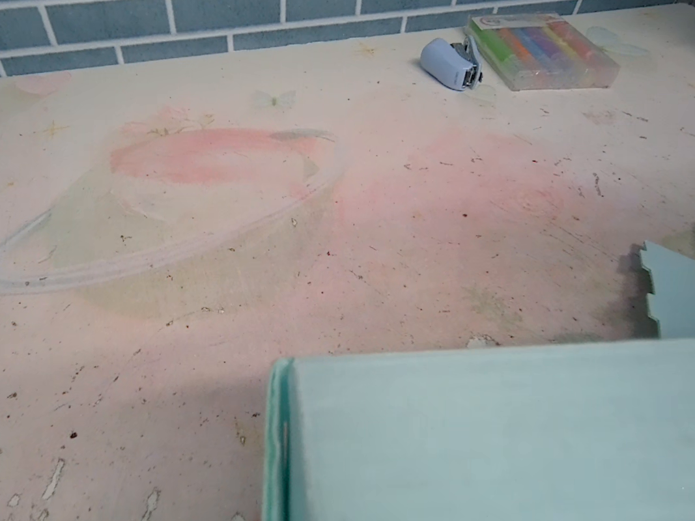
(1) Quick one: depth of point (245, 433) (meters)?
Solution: 0.19m
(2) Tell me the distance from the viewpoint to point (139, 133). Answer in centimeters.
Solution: 36cm
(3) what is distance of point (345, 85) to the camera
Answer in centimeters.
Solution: 45cm
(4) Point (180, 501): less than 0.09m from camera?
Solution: nope
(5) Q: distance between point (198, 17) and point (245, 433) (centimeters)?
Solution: 46cm
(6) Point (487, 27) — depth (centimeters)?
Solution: 53cm
